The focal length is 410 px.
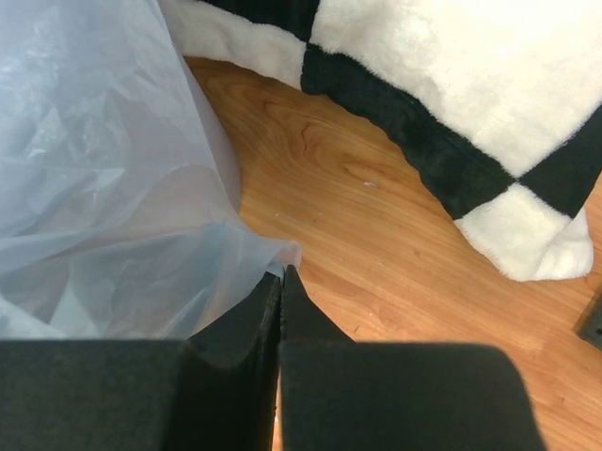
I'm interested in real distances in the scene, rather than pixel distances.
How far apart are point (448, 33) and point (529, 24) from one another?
0.034 meters

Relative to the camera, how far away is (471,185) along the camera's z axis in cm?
24.1

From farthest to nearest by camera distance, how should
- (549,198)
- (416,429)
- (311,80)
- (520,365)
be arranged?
(520,365) → (311,80) → (549,198) → (416,429)

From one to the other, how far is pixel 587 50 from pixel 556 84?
0.057 feet

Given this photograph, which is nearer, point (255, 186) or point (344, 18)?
point (344, 18)

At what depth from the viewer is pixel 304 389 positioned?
31 mm

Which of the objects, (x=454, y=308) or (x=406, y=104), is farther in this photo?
(x=454, y=308)

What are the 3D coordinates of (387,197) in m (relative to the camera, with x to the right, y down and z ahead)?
(0.070, -0.023, 0.332)

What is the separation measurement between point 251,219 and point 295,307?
0.791 ft

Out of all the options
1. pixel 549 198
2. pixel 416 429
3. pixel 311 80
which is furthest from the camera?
pixel 311 80

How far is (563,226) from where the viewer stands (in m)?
0.238

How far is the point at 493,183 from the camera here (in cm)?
23.4

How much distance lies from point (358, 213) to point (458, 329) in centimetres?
12.1

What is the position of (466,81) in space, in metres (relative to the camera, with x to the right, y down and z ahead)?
(0.083, -0.073, 0.202)

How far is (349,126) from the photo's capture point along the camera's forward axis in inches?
13.28

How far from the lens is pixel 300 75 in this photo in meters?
0.256

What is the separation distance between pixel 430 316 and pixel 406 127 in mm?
159

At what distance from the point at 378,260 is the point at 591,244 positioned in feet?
0.500

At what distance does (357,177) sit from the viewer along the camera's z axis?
33.4 centimetres

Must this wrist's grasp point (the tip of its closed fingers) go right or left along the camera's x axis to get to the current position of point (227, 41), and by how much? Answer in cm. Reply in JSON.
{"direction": "left", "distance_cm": 4.0}

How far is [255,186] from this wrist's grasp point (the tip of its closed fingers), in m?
0.200

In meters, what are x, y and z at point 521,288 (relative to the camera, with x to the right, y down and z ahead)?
(0.175, 0.050, 0.320)

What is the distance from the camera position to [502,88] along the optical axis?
19.8cm

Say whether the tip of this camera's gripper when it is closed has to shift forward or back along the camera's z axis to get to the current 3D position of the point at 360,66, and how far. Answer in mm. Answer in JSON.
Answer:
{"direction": "forward", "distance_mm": 84}

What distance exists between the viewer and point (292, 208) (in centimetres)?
33.6

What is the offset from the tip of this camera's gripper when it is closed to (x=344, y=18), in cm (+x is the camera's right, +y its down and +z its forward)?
(3.0, -12.9, 6.4)
